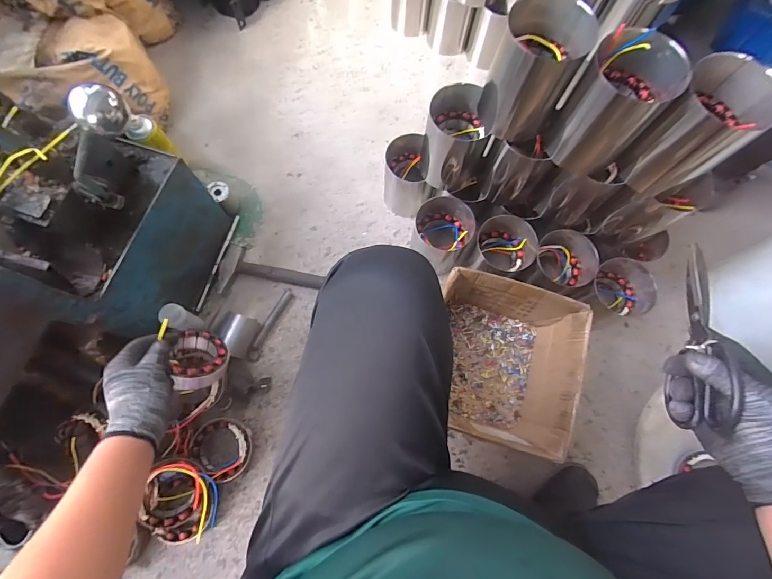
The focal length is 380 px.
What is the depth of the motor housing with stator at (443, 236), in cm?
85.9
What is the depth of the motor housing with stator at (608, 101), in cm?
57.7
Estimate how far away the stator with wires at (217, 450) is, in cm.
76.0
